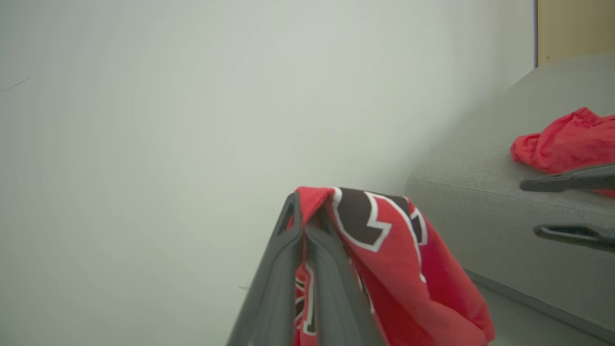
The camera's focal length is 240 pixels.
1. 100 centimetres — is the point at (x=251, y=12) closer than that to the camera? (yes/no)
yes
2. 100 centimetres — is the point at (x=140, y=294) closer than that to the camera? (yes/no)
yes
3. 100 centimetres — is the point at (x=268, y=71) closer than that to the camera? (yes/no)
yes
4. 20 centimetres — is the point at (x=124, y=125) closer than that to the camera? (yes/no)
no
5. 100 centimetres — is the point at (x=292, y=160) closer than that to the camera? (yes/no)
yes
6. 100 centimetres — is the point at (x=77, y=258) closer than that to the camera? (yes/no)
yes
